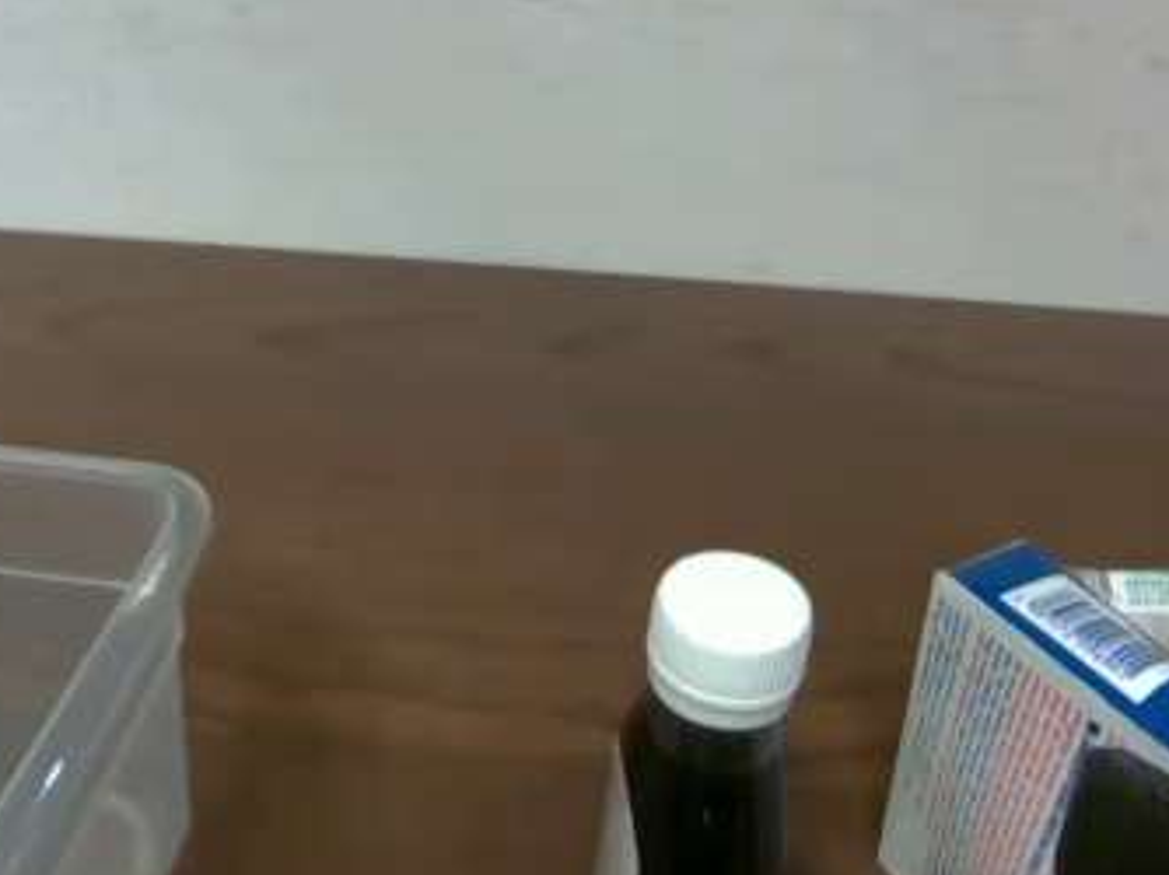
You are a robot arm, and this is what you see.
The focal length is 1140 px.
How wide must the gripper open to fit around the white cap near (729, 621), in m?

Around 0.027 metres across.

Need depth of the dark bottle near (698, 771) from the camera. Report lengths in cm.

Maybe 21.1 centimetres.

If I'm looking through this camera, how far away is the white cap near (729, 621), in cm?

Roughly 20.4 centimetres from the viewpoint.

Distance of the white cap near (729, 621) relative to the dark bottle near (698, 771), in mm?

Straight line: 31 millimetres.

